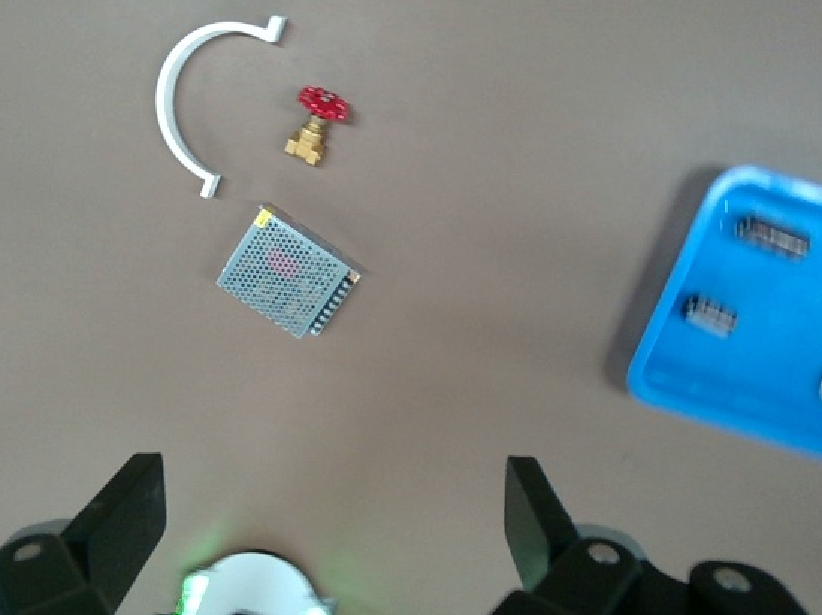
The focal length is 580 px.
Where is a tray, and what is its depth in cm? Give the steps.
Location: (768, 358)
Opposite edges: (730, 430), (806, 181)
Size in pixels = sqrt((806 - 730)**2 + (430 - 181)**2) = 260 px
Physical size ~ 27.1 cm
Distance = focal length * physical size / size in pixels = 580 * 27.1 / 260 = 60.5 cm
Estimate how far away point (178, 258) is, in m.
0.65
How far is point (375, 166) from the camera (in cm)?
61.3
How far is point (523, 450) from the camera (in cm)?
68.2
